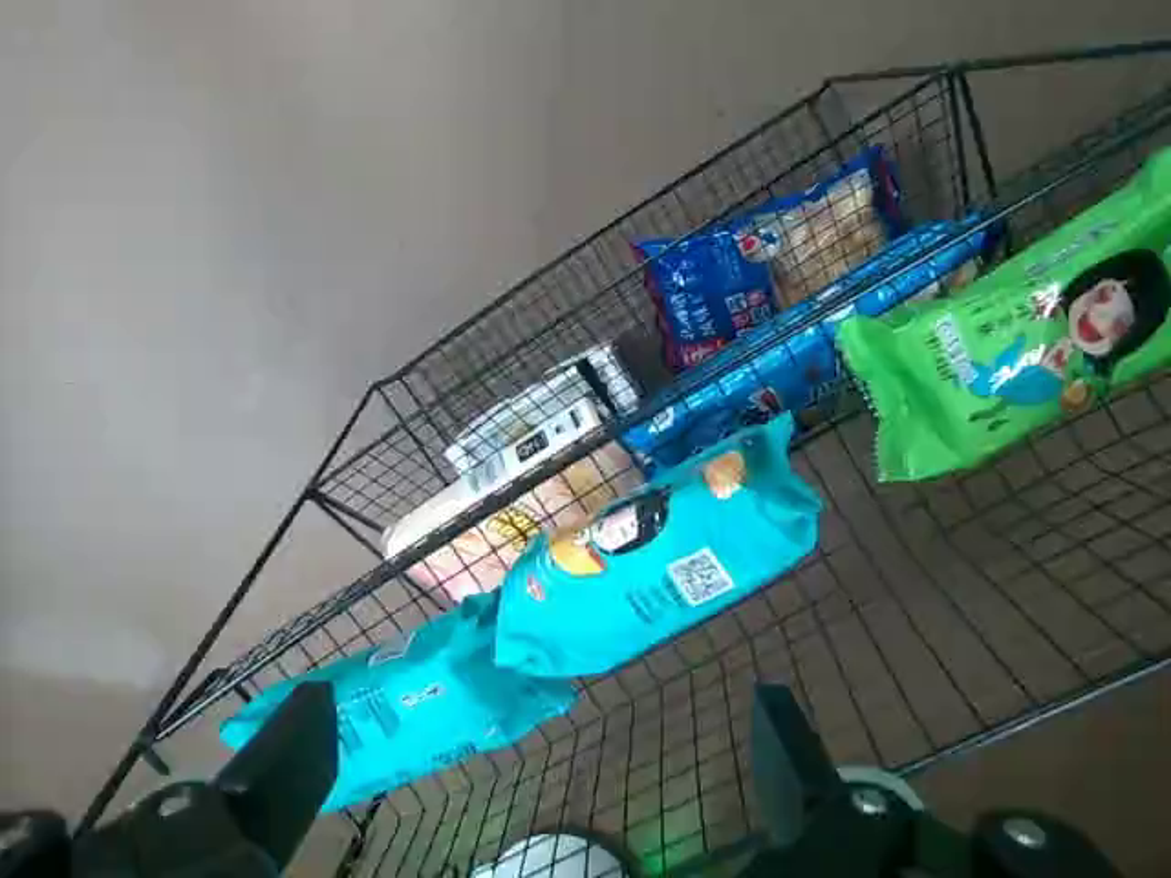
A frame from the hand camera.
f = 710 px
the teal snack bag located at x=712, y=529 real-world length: 11.2 cm.
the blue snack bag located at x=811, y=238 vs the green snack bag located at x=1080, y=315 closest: The green snack bag.
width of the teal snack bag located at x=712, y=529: 4.4 cm.
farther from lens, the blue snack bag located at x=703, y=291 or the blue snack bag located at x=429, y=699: The blue snack bag located at x=703, y=291.
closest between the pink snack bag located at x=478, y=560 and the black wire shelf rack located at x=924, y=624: The pink snack bag.
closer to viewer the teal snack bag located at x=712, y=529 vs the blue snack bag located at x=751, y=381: The teal snack bag.
